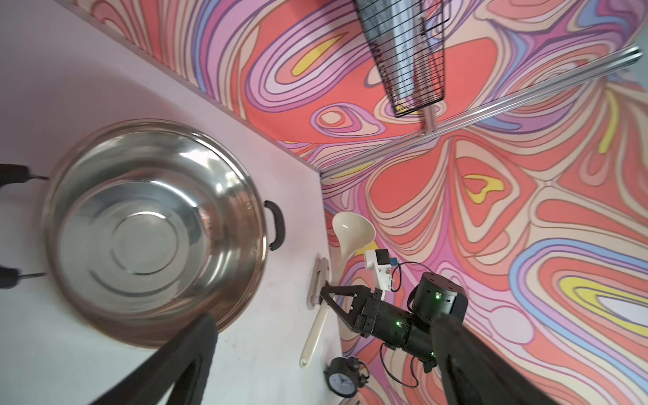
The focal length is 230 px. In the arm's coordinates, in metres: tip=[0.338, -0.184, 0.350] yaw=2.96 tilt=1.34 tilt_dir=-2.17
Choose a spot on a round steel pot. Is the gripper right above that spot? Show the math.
Round steel pot: pixel (154, 222)
Where the gripper would land: (40, 356)
Offset right in the image ≈ 0.040 m
Offset up in the image ≈ 0.167 m
Image right, in the arm's axes = (cos(yaw), sin(yaw)) = (cos(2.96), sin(2.96)) = (-0.984, 0.181)
Image up, in the arm's axes = (-sin(yaw), cos(yaw)) = (-0.181, -0.984)
Move = offset right × image right + offset up × image up = 0.040 × (-0.984, 0.181) + 0.167 × (-0.181, -0.984) = (-0.070, -0.157) m
Goal = tip + move = (0.338, -0.184) + (-0.070, -0.157) = (0.268, -0.341) m
Length of the move = √((-0.070)² + (-0.157)²) = 0.172 m
Lined up (within 0.02 m)? 0.172 ≥ 0.02, so no
